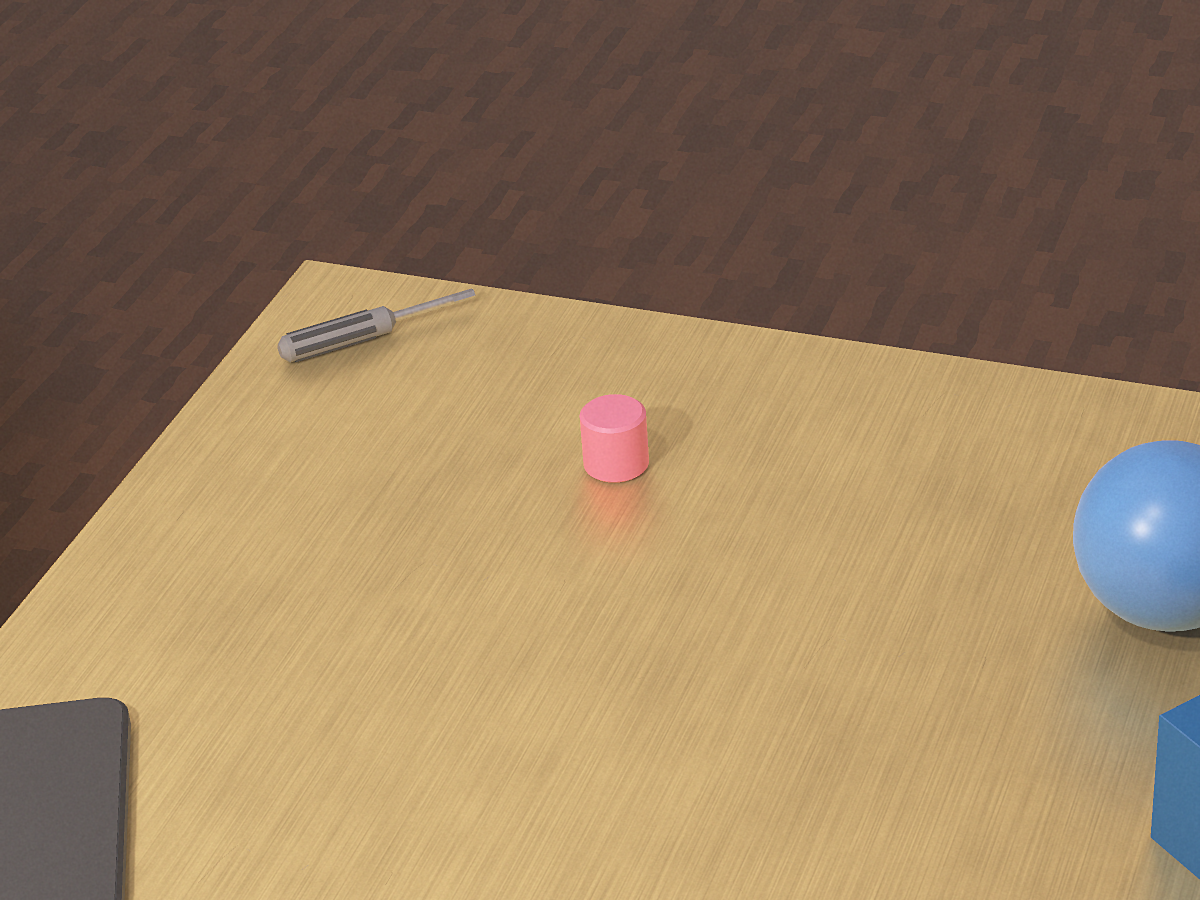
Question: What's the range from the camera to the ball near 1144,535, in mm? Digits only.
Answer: 949

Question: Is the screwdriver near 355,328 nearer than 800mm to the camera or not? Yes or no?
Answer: no

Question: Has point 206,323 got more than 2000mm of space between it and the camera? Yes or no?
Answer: yes

